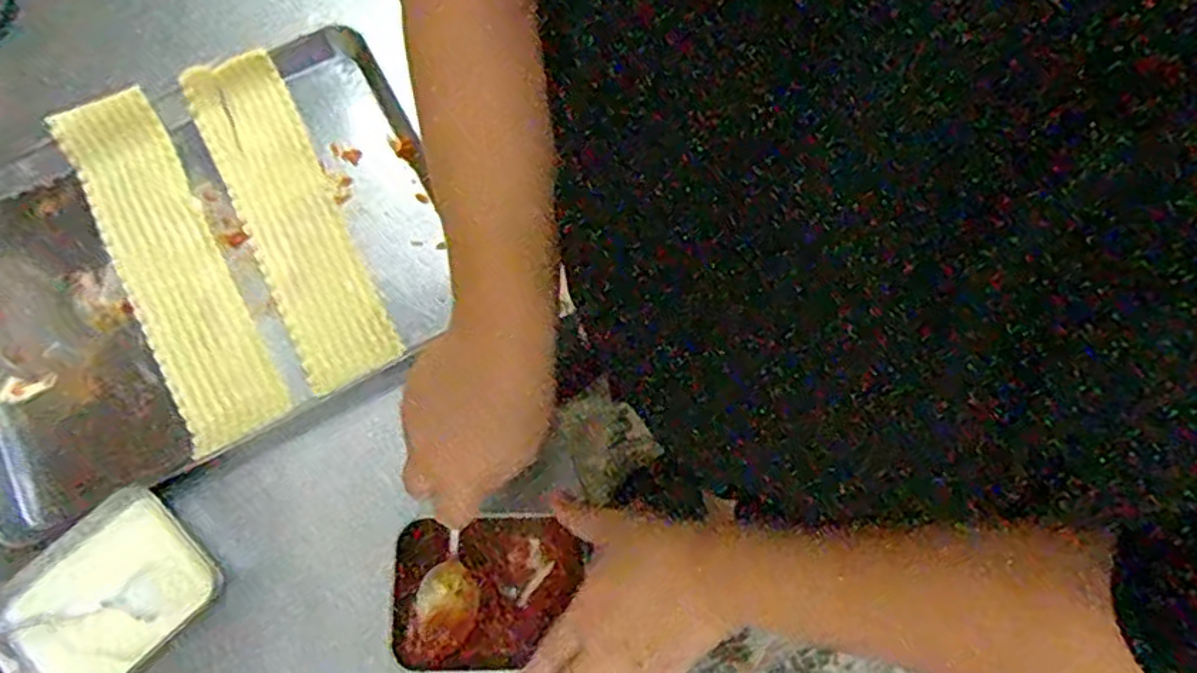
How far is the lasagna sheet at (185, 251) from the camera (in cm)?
63.3
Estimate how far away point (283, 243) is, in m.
0.637
